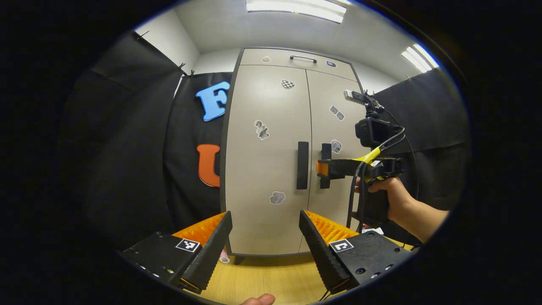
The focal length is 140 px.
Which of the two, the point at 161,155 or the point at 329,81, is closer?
the point at 329,81

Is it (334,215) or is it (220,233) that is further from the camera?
(334,215)

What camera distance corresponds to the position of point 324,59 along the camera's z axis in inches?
15.56

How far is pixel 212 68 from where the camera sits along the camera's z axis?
0.877m

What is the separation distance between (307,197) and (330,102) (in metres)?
0.340

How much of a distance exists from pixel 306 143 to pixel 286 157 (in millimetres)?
68

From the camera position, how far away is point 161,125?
59.0cm

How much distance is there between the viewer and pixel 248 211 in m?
0.345

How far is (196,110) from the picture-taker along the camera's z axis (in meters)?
0.771

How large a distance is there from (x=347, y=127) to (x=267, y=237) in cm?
46.7

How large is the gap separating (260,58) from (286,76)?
0.140 meters

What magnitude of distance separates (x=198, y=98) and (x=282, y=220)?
37.53 inches

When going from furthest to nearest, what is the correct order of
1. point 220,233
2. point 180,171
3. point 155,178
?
point 180,171
point 155,178
point 220,233

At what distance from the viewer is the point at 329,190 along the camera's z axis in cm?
36.3

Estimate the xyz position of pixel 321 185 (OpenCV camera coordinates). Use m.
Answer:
(0.140, 0.096, 0.347)

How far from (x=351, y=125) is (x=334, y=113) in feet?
0.235

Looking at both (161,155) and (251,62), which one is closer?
(251,62)

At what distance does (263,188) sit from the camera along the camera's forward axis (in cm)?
35.1

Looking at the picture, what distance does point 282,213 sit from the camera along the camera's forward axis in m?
0.351

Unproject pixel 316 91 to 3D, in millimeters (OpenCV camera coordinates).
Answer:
(148, -232, 378)

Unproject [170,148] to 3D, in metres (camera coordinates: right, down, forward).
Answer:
(-0.609, -0.043, 0.668)

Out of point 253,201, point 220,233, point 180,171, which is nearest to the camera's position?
point 220,233

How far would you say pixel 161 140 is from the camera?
1.964 feet
